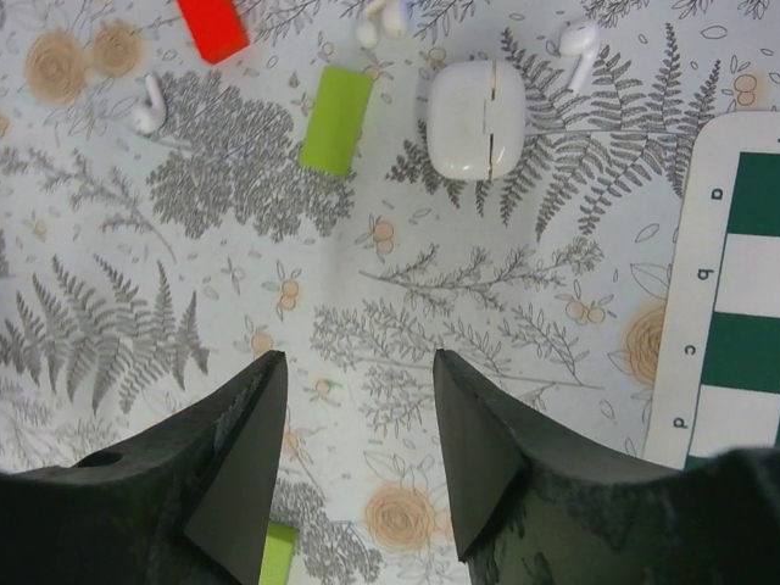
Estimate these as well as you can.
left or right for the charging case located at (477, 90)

right

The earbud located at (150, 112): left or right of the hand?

left

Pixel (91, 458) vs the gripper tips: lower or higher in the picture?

lower

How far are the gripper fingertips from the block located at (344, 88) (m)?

approx. 0.163 meters

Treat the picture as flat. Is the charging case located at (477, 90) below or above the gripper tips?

above

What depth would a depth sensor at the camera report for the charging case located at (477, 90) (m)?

approx. 0.236 meters

